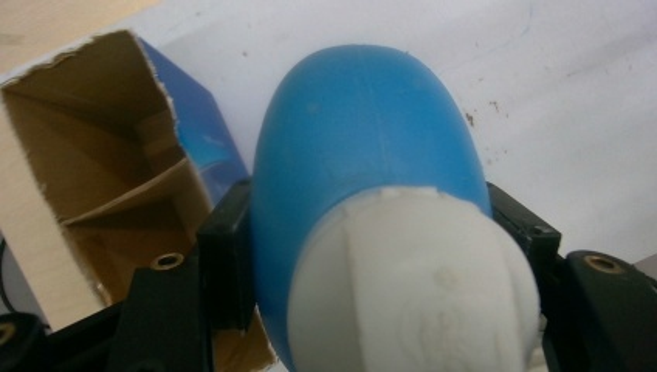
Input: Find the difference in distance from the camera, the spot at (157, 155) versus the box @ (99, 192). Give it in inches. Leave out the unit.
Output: 4.1
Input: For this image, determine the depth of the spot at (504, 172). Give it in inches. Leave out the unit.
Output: 15.5
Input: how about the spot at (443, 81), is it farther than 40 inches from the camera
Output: no
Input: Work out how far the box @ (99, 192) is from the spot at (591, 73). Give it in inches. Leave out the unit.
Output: 20.7
